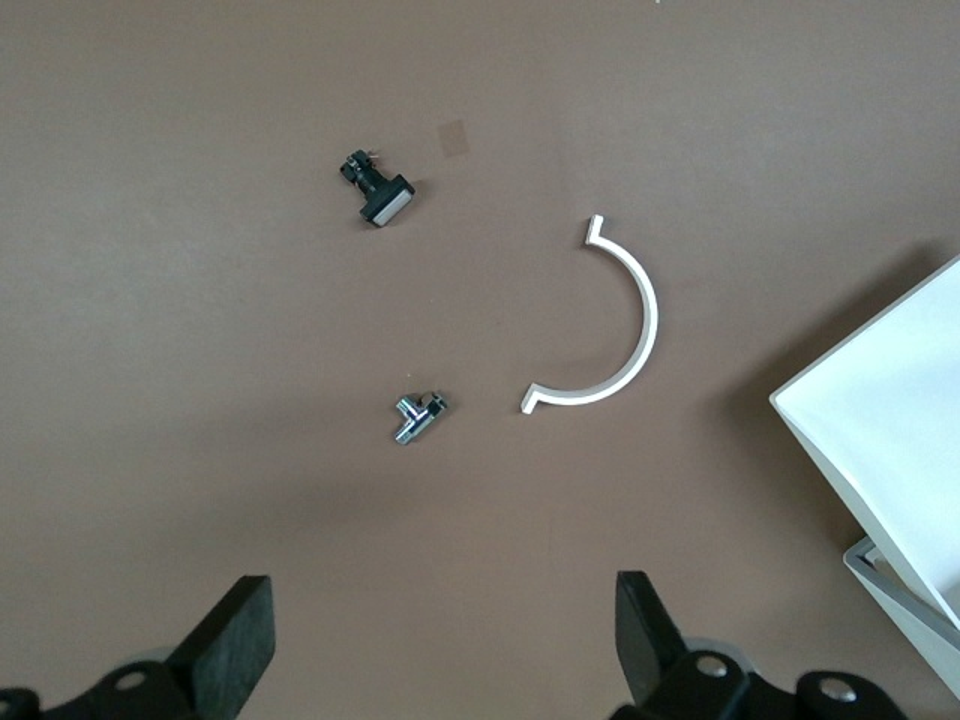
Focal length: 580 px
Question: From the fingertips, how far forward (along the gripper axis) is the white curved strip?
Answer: 0.389 m

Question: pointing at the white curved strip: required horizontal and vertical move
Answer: right 0.060 m, then up 0.002 m

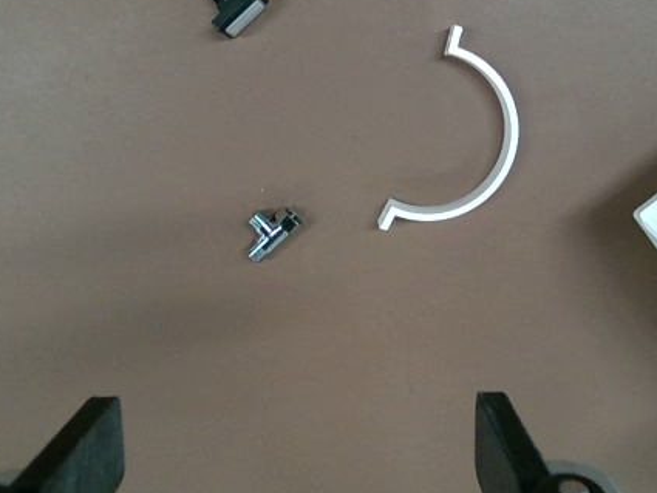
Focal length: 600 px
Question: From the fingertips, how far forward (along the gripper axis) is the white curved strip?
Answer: 0.390 m

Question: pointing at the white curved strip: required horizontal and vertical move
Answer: right 0.060 m, then up 0.002 m

